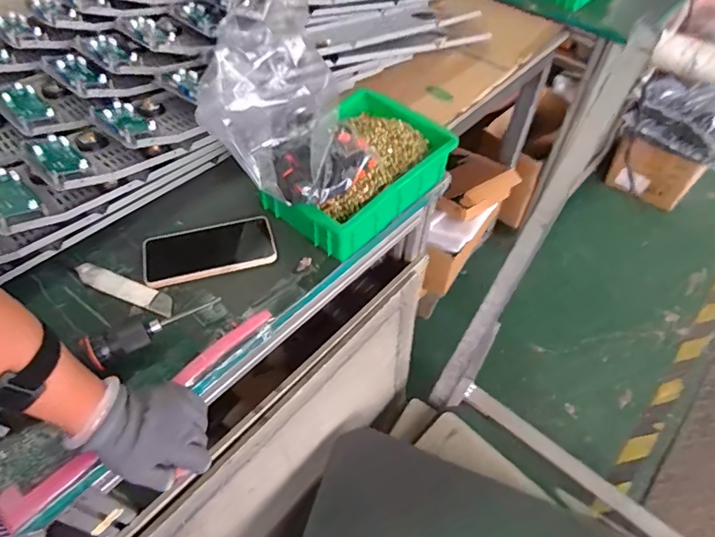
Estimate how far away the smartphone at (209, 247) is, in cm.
60.0
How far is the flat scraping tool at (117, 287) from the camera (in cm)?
56.6
